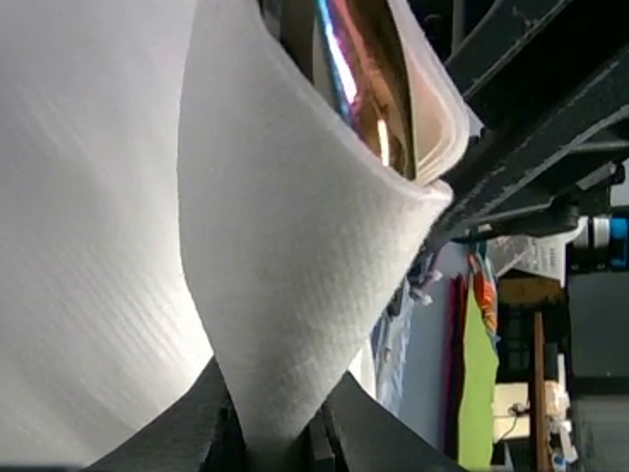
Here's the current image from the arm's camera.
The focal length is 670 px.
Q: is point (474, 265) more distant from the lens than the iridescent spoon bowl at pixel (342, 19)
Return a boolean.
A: true
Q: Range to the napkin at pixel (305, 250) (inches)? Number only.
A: 3.0
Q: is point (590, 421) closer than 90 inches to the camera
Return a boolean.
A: false
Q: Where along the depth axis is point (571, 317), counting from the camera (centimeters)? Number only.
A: 505.2
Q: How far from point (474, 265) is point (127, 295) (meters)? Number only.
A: 0.649
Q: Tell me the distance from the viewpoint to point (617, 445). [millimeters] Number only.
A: 5001
